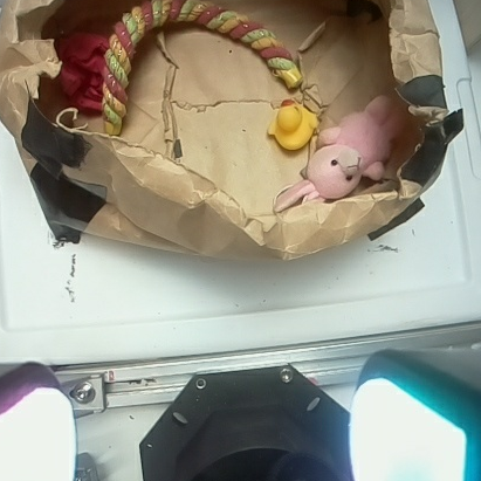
If the image were cropped to keep only x >= width / 2, would the pink plush at pixel (x=352, y=151) be cut out? Answer in JSON. -> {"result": "no"}
Would turning the camera right swing it toward or away from the pink plush at pixel (x=352, y=151)? Answer in JSON. -> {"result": "toward"}
